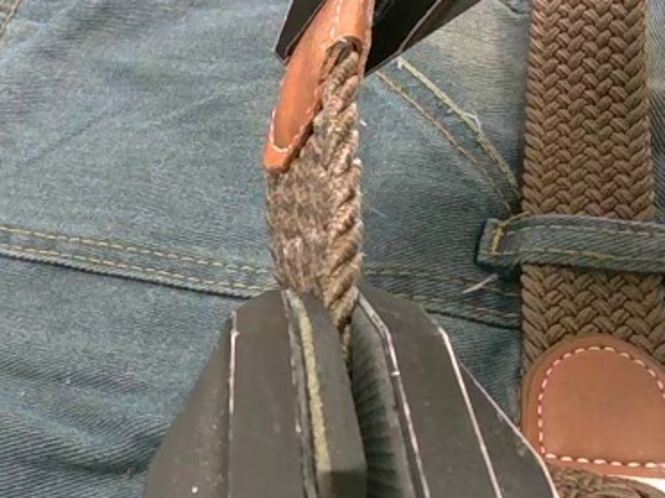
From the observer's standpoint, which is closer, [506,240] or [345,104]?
[345,104]

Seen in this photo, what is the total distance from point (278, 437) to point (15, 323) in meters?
0.14

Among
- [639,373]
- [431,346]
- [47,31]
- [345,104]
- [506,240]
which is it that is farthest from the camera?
[47,31]

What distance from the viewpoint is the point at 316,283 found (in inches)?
3.42

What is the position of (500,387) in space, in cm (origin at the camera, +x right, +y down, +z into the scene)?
(4.0, 3.3, 16.9)

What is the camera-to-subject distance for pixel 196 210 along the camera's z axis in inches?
8.29

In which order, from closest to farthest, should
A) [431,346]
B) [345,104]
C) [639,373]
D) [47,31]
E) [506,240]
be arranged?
[431,346] → [345,104] → [639,373] → [506,240] → [47,31]

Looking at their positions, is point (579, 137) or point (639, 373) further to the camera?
point (579, 137)

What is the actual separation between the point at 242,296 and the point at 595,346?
8.9 centimetres

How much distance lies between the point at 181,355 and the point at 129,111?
0.325 ft

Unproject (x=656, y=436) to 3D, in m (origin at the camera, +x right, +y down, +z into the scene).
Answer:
(0.064, 0.037, 0.142)

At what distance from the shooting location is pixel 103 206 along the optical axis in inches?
8.31

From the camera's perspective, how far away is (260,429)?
0.06 m

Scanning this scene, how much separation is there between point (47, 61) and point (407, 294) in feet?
0.52

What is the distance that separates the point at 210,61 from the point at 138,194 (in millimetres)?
63

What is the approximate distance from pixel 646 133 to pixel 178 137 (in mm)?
138

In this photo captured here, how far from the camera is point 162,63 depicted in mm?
252

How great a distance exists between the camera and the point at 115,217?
0.21 metres

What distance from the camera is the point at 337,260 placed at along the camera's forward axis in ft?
0.28

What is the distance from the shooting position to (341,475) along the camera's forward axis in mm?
60

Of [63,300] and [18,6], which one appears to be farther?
[18,6]

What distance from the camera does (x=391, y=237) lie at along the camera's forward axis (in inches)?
7.78

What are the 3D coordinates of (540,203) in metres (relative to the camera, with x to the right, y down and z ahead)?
(0.054, -0.012, 0.190)
